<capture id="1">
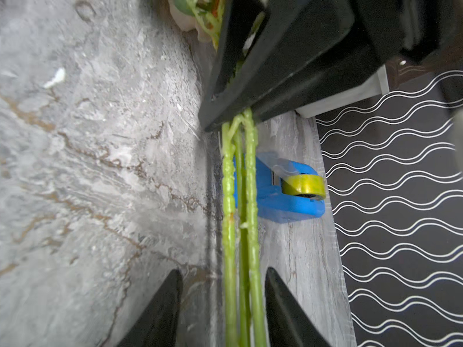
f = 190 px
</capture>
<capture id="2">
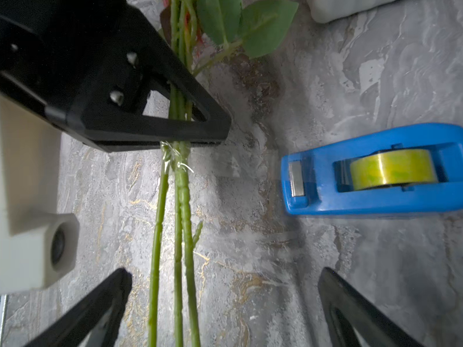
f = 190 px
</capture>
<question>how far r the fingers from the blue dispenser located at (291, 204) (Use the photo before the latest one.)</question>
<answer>About 119 mm.</answer>
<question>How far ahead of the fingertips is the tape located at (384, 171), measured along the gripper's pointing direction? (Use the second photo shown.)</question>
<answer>About 46 mm.</answer>
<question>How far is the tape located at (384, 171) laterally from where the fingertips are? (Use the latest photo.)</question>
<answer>Right: 99 mm.</answer>
